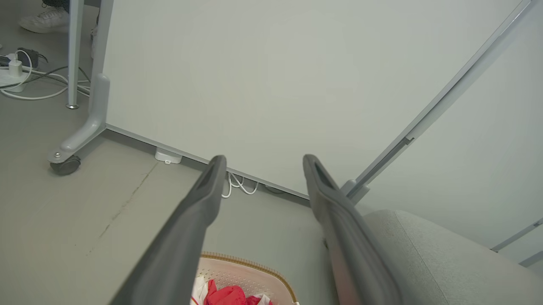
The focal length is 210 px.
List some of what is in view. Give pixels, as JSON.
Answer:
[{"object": "white shoe", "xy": [40, 19]}]

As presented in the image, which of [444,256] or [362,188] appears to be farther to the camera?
[362,188]

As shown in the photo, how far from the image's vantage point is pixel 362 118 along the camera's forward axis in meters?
0.715

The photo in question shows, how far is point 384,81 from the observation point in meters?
0.645

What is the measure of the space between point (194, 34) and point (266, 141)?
39.2 cm

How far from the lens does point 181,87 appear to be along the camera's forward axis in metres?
0.626

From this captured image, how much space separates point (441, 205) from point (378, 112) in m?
0.666

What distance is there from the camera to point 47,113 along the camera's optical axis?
0.682 m

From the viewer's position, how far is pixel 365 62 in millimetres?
611

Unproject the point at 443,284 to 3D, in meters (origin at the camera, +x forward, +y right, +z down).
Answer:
(0.421, 0.368, 0.297)

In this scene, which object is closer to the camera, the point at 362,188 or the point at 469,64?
the point at 469,64

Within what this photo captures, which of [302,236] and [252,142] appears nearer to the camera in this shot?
[252,142]

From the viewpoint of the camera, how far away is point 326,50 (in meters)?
0.588

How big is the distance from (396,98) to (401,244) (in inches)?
17.57

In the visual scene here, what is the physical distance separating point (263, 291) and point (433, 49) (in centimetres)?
81.5

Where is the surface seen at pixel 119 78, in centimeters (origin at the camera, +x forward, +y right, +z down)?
(60.1, -45.0, -20.1)

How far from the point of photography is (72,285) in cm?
39.7

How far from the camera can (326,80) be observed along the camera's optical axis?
0.635m
